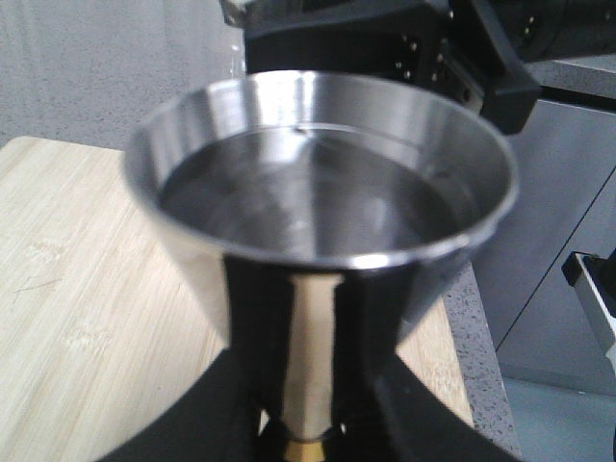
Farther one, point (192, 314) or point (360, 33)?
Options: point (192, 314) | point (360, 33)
point (192, 314)
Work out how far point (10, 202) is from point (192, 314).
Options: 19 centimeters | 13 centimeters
13 centimeters
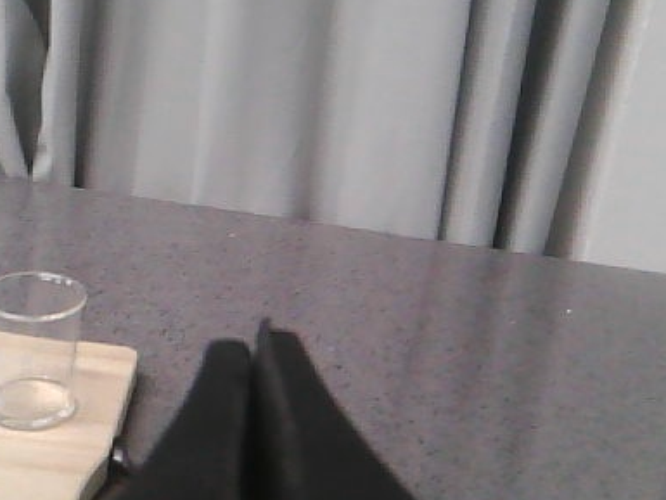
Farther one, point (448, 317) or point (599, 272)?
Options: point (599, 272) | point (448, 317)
point (599, 272)
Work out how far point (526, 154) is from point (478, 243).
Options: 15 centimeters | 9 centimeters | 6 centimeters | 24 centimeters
9 centimeters
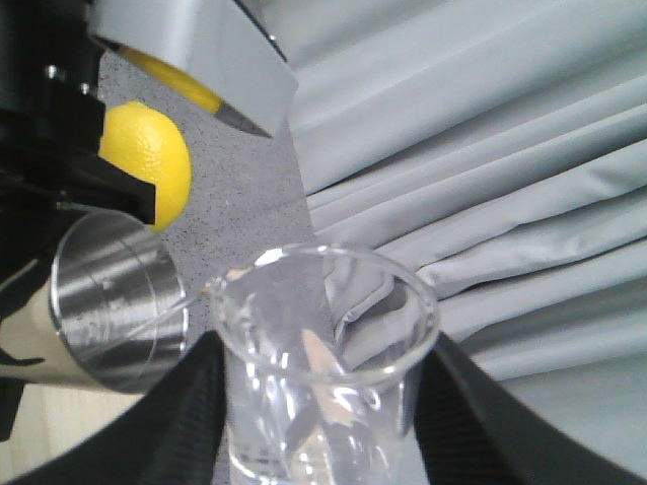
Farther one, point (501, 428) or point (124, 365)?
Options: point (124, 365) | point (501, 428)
point (124, 365)
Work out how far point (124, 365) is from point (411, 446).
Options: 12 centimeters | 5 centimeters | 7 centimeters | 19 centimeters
7 centimeters
